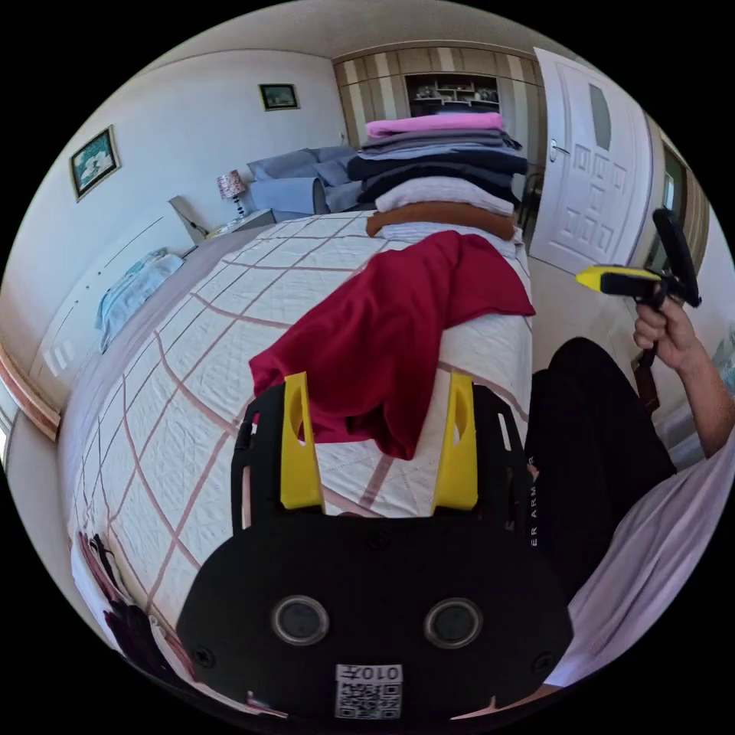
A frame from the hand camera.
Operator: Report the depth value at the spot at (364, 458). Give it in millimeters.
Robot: 195 millimetres.
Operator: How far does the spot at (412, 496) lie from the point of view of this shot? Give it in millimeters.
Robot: 170 millimetres.
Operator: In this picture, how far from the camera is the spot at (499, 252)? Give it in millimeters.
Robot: 356 millimetres.
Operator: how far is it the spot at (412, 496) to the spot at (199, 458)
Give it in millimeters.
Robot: 262 millimetres.
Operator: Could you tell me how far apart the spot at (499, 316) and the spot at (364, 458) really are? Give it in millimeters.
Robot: 272 millimetres.
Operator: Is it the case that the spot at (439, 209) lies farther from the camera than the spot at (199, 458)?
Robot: Yes.
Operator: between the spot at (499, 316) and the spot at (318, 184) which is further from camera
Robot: The spot at (318, 184).
